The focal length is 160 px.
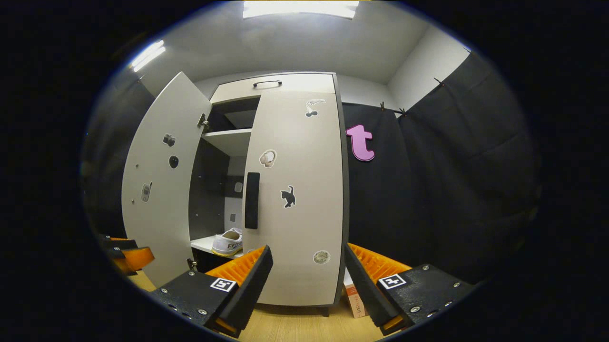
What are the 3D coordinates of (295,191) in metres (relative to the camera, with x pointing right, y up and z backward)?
(-0.024, -0.048, -0.378)

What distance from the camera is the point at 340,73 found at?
1.760 m

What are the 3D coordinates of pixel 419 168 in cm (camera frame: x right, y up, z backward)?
(73.4, 4.7, -77.0)

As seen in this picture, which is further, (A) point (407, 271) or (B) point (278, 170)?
(B) point (278, 170)

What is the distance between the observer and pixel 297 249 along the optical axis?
1.129 feet

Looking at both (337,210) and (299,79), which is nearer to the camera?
(337,210)

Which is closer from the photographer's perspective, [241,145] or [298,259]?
[298,259]

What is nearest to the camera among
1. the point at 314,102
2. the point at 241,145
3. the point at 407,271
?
the point at 407,271

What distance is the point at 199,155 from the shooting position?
47.7cm

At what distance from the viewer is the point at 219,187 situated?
0.636m

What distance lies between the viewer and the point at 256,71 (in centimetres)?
173.2

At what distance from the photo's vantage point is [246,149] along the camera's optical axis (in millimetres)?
647

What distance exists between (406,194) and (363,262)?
0.911m

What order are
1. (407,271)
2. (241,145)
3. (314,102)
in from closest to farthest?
(407,271) < (314,102) < (241,145)

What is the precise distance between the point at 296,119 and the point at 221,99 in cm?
35.7

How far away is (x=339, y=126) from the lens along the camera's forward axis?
1.396ft

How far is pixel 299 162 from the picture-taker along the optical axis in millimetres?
396

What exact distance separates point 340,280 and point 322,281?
0.172 ft

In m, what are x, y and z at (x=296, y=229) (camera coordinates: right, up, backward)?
(-0.021, -0.153, -0.356)

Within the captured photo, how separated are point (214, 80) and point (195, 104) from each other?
7.420 ft

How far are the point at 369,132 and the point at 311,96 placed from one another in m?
0.653

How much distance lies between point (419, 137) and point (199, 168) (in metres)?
1.254

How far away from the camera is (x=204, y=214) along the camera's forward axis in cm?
51.4
